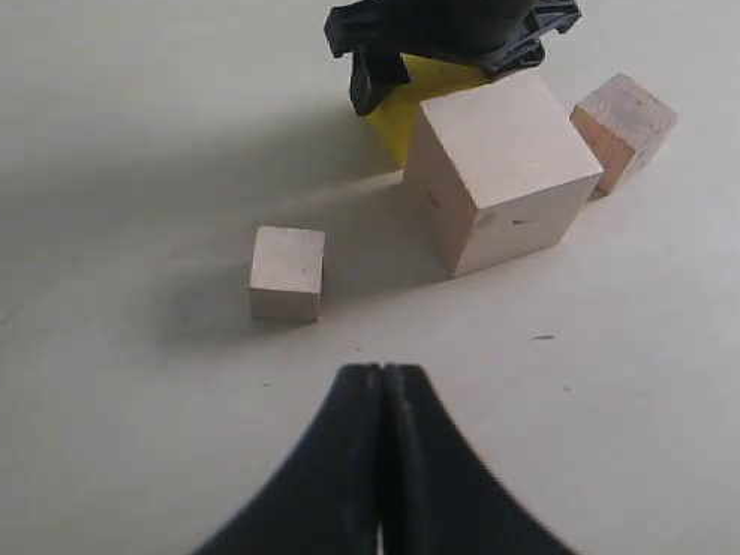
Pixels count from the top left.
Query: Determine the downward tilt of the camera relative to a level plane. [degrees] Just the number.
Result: 61
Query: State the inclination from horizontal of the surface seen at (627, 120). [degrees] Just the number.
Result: 1
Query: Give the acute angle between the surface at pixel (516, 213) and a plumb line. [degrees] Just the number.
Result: 1
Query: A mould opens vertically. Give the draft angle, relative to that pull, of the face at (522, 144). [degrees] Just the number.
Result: 89
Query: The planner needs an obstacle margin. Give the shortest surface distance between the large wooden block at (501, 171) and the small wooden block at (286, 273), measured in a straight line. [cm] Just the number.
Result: 6.9
